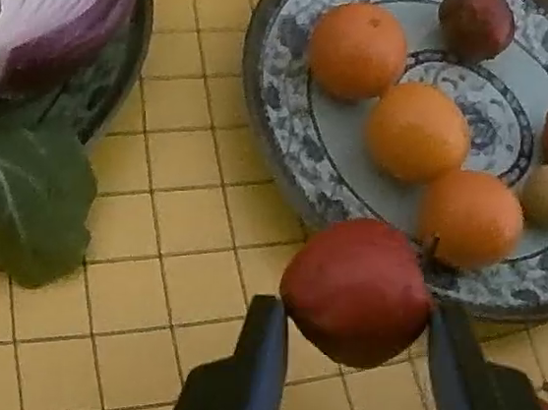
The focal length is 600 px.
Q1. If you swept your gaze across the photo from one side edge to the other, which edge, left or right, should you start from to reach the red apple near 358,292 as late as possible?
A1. Left

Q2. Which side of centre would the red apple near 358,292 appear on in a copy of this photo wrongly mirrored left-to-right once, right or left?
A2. Left

